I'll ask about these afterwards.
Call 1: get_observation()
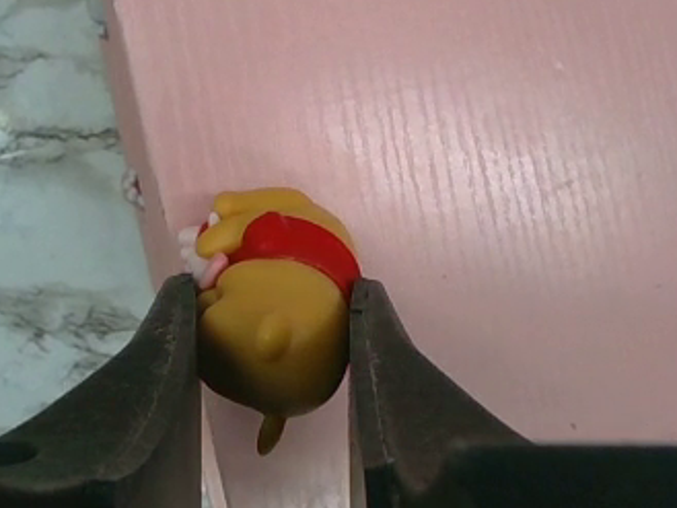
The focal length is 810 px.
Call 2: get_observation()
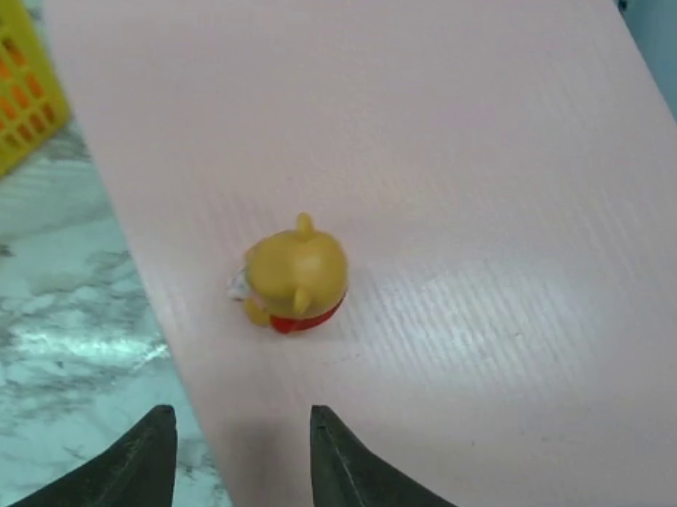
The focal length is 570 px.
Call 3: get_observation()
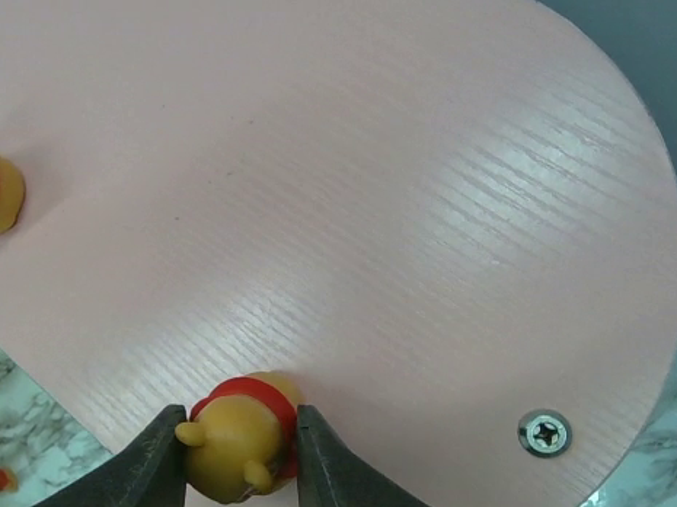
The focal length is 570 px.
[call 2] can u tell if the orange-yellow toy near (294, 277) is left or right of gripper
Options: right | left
right

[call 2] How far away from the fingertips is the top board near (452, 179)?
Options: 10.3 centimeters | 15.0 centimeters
10.3 centimeters

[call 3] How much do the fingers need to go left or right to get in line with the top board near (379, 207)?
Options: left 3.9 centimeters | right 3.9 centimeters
right 3.9 centimeters

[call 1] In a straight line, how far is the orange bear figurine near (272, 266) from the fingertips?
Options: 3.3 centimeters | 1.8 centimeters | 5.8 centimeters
1.8 centimeters

